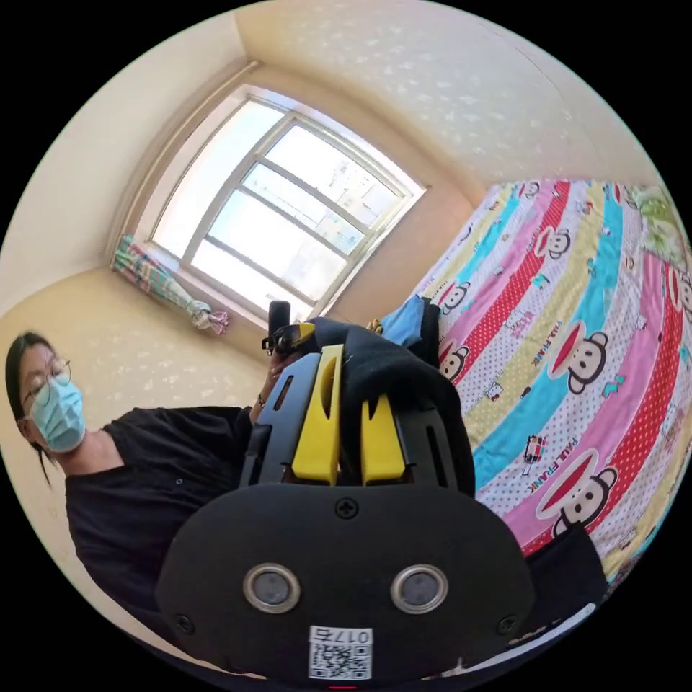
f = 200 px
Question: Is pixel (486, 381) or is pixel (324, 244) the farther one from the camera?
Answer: Pixel (324, 244).

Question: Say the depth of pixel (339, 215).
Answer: Roughly 1535 mm.

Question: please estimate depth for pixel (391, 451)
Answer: Roughly 65 mm.

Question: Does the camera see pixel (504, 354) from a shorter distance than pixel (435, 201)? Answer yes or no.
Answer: Yes.

